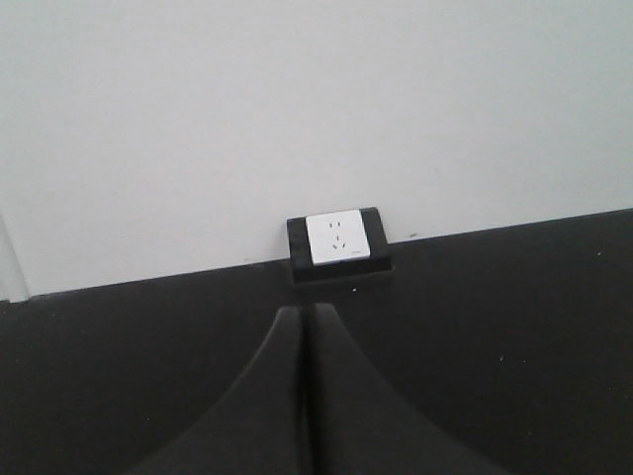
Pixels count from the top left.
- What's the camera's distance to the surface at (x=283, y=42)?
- Maybe 68.2 cm.
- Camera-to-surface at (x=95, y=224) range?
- I'd estimate 75.9 cm.
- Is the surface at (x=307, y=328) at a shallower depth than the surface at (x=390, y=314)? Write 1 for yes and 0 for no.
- 1
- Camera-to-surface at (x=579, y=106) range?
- Somewhere near 74.4 cm.
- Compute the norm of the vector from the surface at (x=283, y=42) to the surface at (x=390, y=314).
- The distance is about 39.7 cm.
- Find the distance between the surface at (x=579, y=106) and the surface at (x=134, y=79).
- 65.9 cm
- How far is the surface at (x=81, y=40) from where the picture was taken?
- I'd estimate 66.4 cm.
